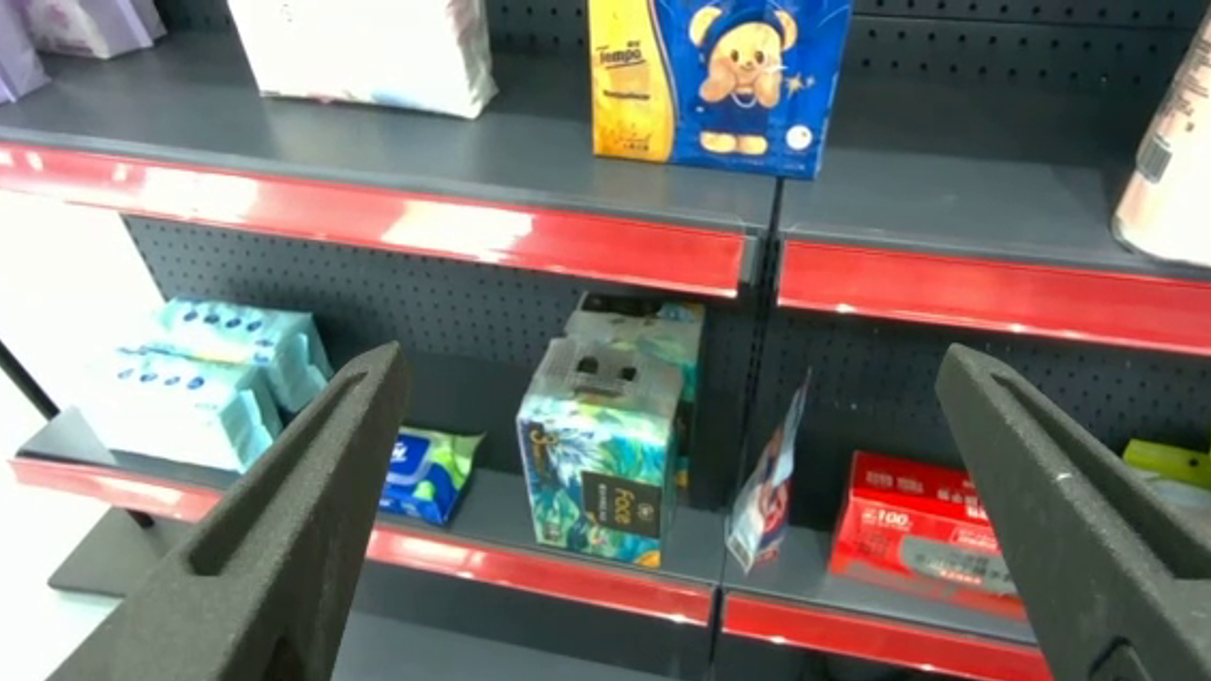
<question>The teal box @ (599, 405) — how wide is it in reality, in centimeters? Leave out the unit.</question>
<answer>13.7</answer>
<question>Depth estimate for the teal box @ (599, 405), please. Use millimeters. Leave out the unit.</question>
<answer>616</answer>
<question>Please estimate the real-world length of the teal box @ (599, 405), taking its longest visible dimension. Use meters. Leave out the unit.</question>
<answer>0.212</answer>
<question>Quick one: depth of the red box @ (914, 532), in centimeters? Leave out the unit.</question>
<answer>64.8</answer>
